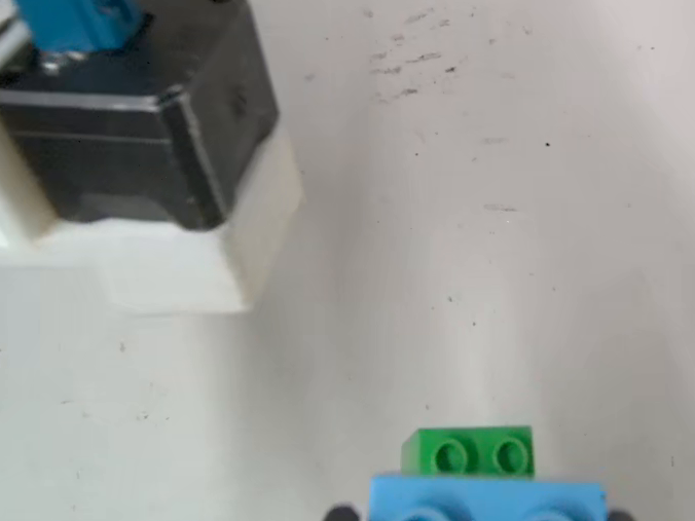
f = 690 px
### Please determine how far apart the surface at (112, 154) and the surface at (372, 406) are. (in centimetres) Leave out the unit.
23.0

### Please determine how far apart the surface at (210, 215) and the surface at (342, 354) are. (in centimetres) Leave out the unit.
22.0

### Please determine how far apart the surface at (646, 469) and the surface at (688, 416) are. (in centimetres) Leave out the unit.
3.4

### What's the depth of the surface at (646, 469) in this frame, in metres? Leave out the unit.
0.320

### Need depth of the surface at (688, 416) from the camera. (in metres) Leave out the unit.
0.327

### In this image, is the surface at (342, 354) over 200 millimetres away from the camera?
yes

